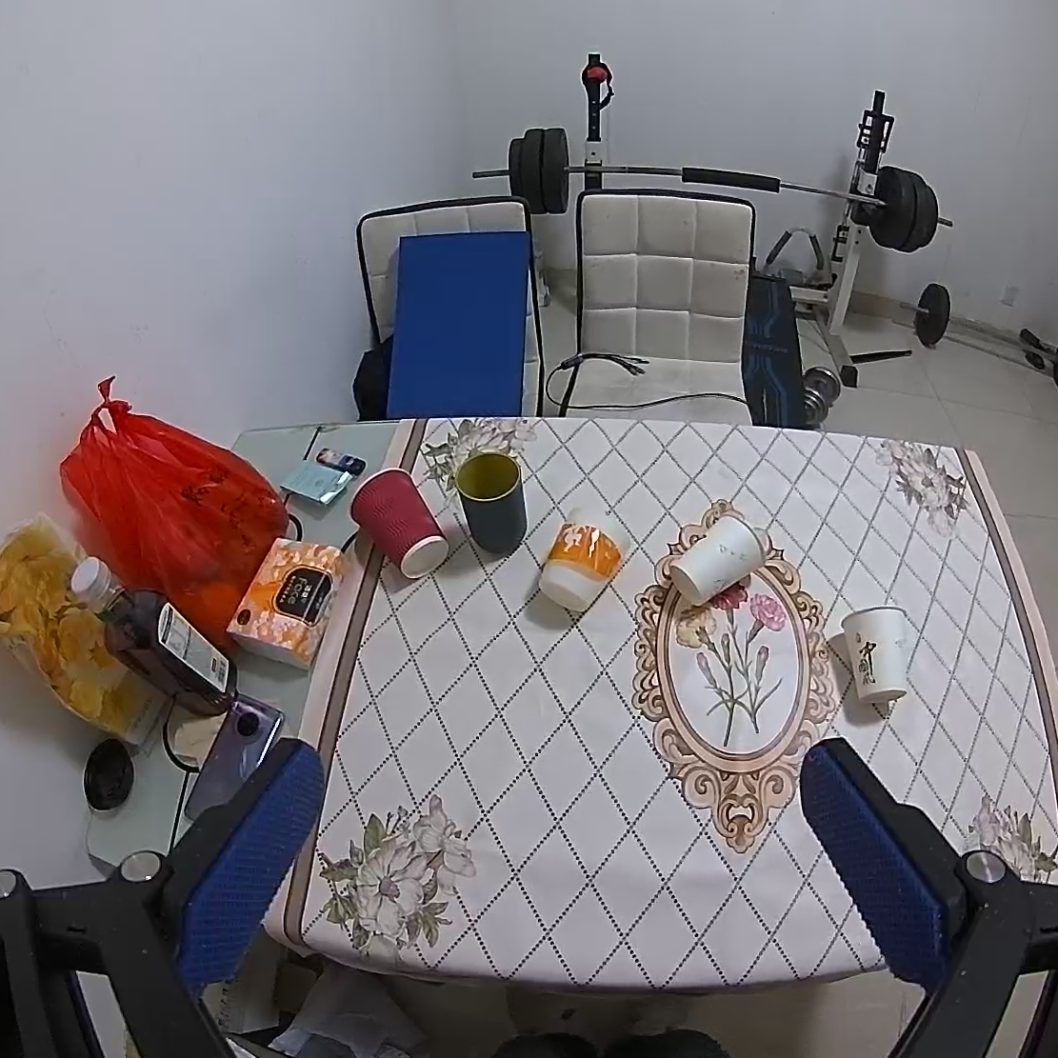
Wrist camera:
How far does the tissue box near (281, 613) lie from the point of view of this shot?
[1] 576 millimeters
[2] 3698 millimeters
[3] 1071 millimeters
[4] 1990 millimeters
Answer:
[1]
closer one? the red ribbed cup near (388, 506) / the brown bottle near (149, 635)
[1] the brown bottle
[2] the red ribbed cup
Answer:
[1]
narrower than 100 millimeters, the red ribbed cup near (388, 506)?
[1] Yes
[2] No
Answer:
[1]
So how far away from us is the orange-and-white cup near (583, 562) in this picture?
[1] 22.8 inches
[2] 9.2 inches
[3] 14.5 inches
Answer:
[1]
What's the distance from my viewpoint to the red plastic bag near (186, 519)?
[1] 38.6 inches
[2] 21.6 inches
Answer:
[2]
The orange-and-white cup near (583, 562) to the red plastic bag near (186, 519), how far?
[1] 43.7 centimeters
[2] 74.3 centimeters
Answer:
[1]
